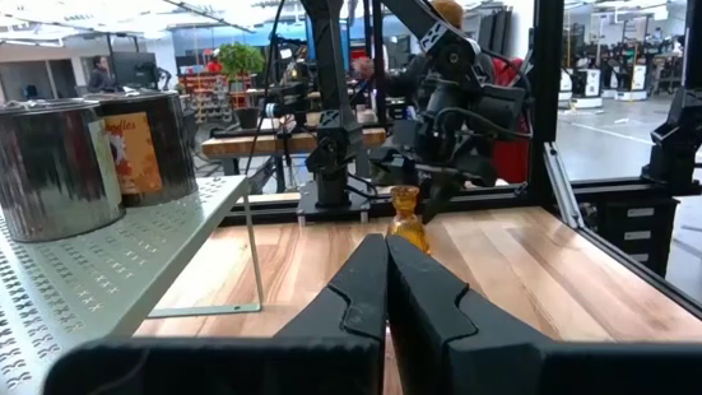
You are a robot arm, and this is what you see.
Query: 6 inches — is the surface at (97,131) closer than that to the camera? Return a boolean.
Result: False
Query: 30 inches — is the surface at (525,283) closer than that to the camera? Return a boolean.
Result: True
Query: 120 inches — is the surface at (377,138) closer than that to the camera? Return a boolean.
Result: True
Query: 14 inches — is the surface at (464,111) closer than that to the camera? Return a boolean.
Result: False
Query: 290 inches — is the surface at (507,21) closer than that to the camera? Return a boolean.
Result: True
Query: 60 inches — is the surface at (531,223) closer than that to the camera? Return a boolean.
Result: True
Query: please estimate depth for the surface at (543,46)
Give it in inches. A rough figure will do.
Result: 25
